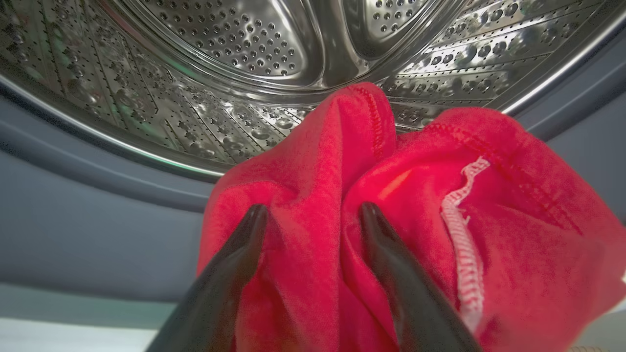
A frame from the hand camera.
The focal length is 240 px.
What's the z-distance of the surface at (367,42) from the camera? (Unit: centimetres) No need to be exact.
approx. 36 cm
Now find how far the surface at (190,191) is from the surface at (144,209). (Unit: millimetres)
approx. 29 mm
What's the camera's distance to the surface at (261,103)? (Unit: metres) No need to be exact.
approx. 0.36 m
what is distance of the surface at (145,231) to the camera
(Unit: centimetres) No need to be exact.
approx. 12 cm
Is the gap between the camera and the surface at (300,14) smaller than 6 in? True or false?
false
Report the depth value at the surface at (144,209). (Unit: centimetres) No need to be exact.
approx. 13 cm
